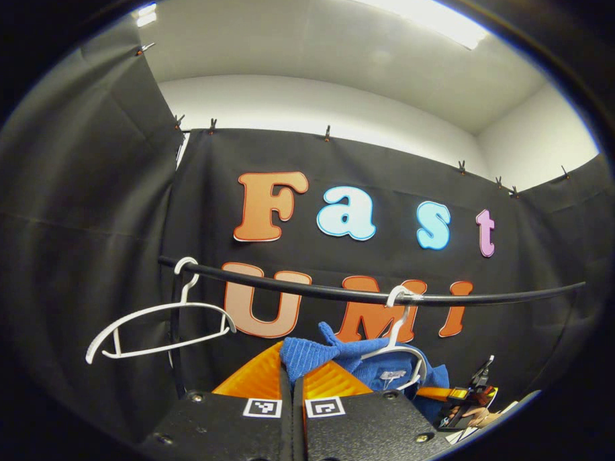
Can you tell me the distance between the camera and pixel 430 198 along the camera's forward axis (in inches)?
32.75

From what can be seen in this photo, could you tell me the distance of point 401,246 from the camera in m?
0.762

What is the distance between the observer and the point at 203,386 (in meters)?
0.602

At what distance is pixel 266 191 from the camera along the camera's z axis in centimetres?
75.2

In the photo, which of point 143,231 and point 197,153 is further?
point 197,153

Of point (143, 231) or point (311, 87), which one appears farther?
point (311, 87)

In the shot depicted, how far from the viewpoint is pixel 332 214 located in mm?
758

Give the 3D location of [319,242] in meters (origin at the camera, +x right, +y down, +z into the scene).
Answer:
(0.043, 0.047, 0.728)

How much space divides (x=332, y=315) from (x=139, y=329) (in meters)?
0.683

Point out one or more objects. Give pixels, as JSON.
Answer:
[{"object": "white plastic hanger", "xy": [393, 347]}, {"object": "blue knitted garment", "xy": [310, 351]}]

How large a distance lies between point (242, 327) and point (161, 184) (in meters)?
0.665

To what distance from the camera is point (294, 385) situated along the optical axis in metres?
0.083

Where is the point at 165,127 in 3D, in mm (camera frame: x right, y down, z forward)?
(-540, -465, 609)

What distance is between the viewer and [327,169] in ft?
2.657

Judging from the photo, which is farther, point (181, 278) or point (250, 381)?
point (181, 278)

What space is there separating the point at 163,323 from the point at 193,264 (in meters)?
0.581

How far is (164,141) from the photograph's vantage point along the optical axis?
0.634 metres

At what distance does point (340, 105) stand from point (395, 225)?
121.0 centimetres
